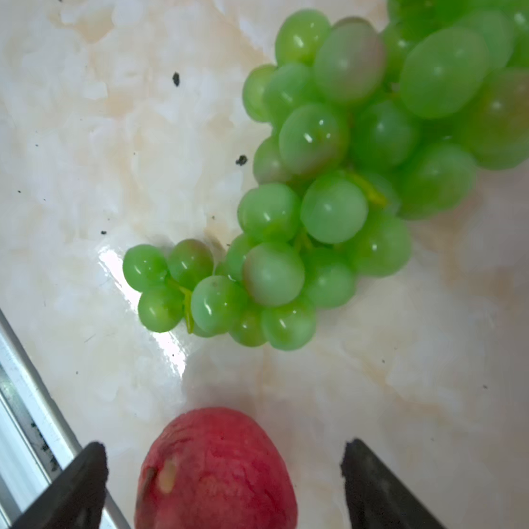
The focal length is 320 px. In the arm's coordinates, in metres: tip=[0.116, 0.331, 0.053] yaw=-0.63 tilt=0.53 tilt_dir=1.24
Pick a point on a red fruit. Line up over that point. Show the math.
Red fruit: at (216, 504)
Where the gripper would land: (220, 453)
Gap right in the picture ≈ 0.000 m
Gap up in the picture ≈ -0.010 m
Picture right, in the arm's axes = (cos(yaw), sin(yaw)) = (cos(-0.63), sin(-0.63)) = (0.808, -0.589)
Picture up, in the arm's axes = (-sin(yaw), cos(yaw)) = (0.589, 0.808)
Move = gap right × picture right + gap up × picture up = 0.000 × (0.808, -0.589) + (-0.010) × (0.589, 0.808) = (-0.006, -0.008) m
Target = tip + move = (0.116, 0.331) + (-0.006, -0.008) = (0.110, 0.323) m
Length of the move = √((-0.006)² + (-0.008)²) = 0.010 m
Already lined up (within 0.02 m)? 0.010 < 0.02, so yes
